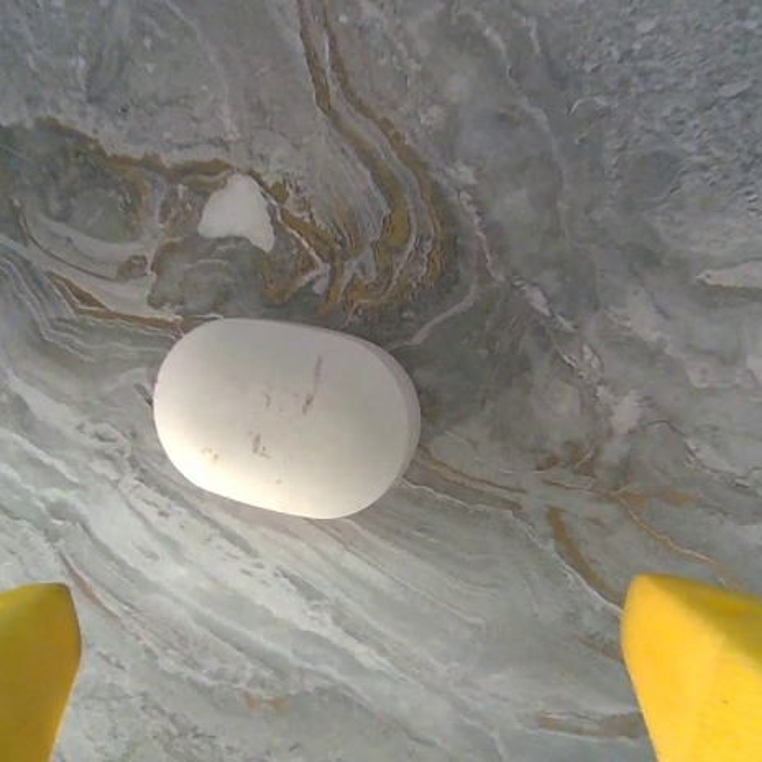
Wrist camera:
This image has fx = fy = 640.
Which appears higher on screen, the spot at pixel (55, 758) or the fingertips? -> The fingertips
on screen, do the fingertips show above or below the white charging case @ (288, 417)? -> Below
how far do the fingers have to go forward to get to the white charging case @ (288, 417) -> Approx. 5.6 centimeters
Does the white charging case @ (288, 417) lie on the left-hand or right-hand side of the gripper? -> Left
